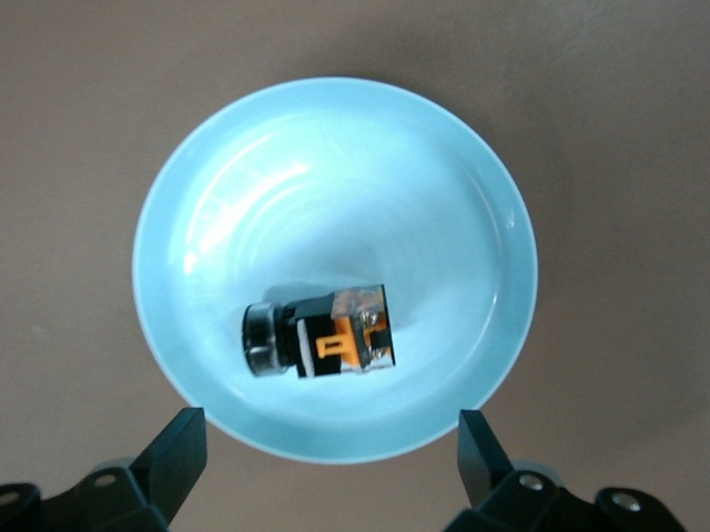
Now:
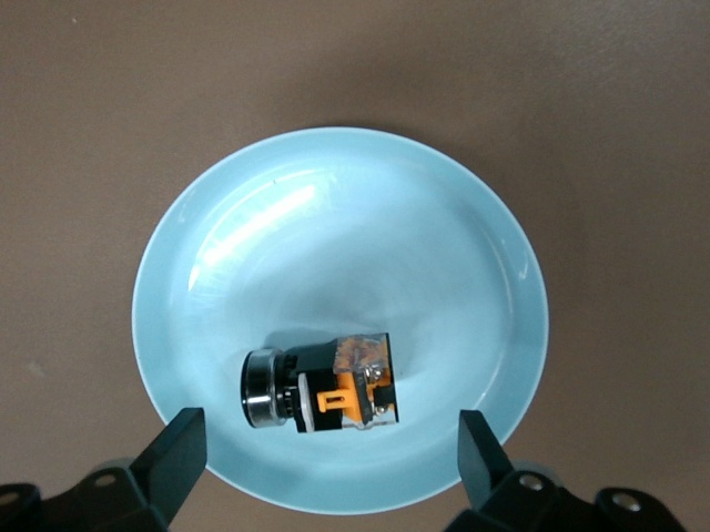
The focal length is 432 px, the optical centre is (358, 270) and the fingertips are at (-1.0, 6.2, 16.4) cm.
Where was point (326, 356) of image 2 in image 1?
[324, 305]
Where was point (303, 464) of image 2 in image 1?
[305, 414]
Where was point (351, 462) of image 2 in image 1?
[350, 409]
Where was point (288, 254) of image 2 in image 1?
[286, 209]
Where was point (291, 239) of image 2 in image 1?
[288, 195]
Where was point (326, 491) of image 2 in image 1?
[327, 440]
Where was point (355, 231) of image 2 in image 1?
[351, 185]
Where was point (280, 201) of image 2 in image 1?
[276, 156]
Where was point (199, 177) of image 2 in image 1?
[195, 132]
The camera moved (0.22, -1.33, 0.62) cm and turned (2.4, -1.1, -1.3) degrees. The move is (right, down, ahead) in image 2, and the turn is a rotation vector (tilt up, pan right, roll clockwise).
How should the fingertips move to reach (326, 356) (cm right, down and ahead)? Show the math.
Match in image 1: (324, 305)
Lens distortion: small
Corrected for the turn = (324, 305) rotated by (-2.4, 1.1, 1.3) degrees = (331, 323)
Disparity in y = 323 − 356 = -33 px
Pixels from centre = 323 − 270 = 53 px
Depth = (focal length × move down − pixels from centre × move ahead) ÷ disparity = (432 × (-1.33) − 53 × 0.62) ÷ (-33) = (-574.56 − 32.86) ÷ (-33) = -607.42 ÷ (-33) = 18.4 cm
Right of the camera = (x − centre x) × depth ÷ focal length = (326 − 358) × 18.4 ÷ 432 = -1.4 cm
Down from the camera = (y − centre y) × depth ÷ focal length = (356 − 270) × 18.4 ÷ 432 = 3.7 cm
From the fingertips = (right, down, depth) − fingertips = (-1.4, 3.7, 18.4) − (-1.0, 6.2, 16.4) = (-0.4, -2.5, 2.0) cm
Would the fingertips close on that exact spot? no
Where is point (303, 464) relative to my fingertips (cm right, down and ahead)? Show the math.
Match in image 1: (305, 414)
Lens distortion: small
Corrected for the turn = (305, 414) rotated by (-2.4, 1.1, 1.3) degrees = (309, 433)
Disparity in y = 433 − 464 = -31 px
Pixels from centre = 433 − 270 = 163 px
Depth = (focal length × move down − pixels from centre × move ahead) ÷ disparity = (432 × (-1.33) − 163 × 0.62) ÷ (-31) = (-574.56 − 101.06) ÷ (-31) = -675.62 ÷ (-31) = 21.8 cm
Right of the camera = (x − centre x) × depth ÷ focal length = (303 − 358) × 21.8 ÷ 432 = -2.8 cm
Down from the camera = (y − centre y) × depth ÷ focal length = (464 − 270) × 21.8 ÷ 432 = 9.8 cm
From the fingertips = (right, down, depth) − fingertips = (-2.8, 9.8, 21.8) − (-1.0, 6.2, 16.4) = (-1.8, 3.6, 5.4) cm
Would the fingertips close on that exact spot? no
